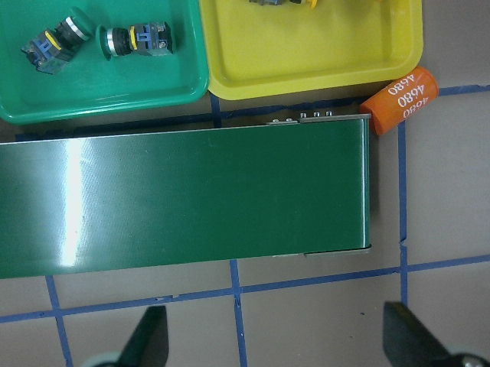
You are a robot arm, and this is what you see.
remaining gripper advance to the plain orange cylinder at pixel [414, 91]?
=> 275 millimeters.
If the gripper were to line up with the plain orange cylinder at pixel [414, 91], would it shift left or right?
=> My answer: right.
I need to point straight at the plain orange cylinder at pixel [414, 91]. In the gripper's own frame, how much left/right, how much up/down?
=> You'd move 184 millimeters right and 137 millimeters up.
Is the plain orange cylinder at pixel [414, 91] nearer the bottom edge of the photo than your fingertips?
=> No.
